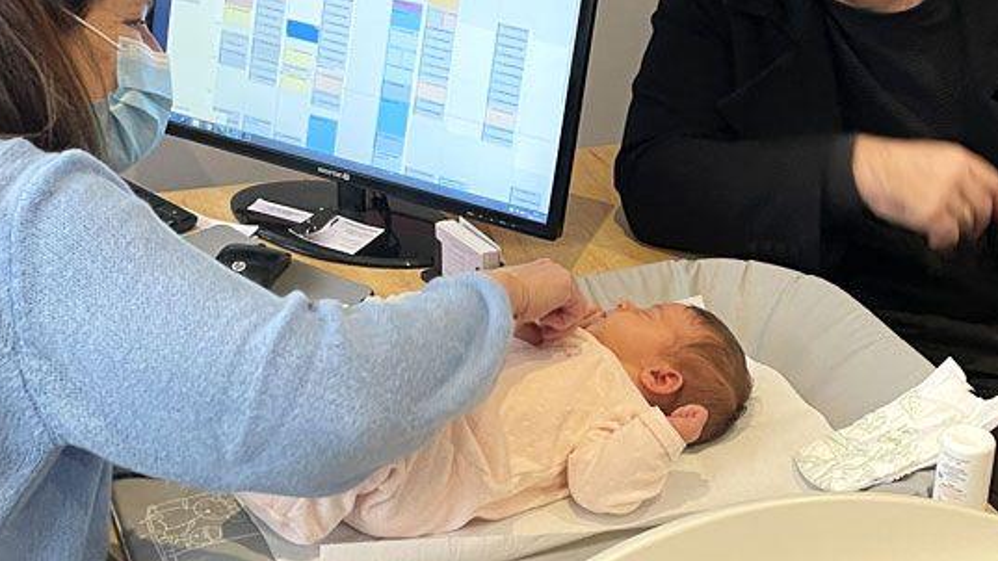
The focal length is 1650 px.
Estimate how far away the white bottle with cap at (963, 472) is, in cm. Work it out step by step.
Opposite edges: (970, 425), (959, 506)
Actual size ≈ 6.9 cm
Size in pixels = √((970 − 959)² + (506 − 425)²) = 82 px
Distance from the camera = focal length × actual size / size in pixels = 1650 × 6.9 / 82 = 138.8 cm
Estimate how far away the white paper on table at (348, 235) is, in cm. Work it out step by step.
Opposite edges: (302, 238), (384, 230)
Actual size ≈ 9.8 cm
Size in pixels = √((384 − 302)² + (238 − 230)²) = 82 px
Distance from the camera = focal length × actual size / size in pixels = 1650 × 9.8 / 82 = 197.2 cm
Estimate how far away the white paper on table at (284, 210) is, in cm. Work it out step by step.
Opposite edges: (250, 203), (308, 219)
Actual size ≈ 7.4 cm
Size in pixels = √((308 − 250)² + (219 − 203)²) = 60 px
Distance from the camera = focal length × actual size / size in pixels = 1650 × 7.4 / 60 = 203.5 cm
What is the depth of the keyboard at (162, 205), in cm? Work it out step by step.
Opposite edges: (126, 182), (198, 222)
Actual size ≈ 9.9 cm
Size in pixels = √((198 − 126)² + (222 − 182)²) = 82 px
Distance from the camera = focal length × actual size / size in pixels = 1650 × 9.9 / 82 = 199.2 cm
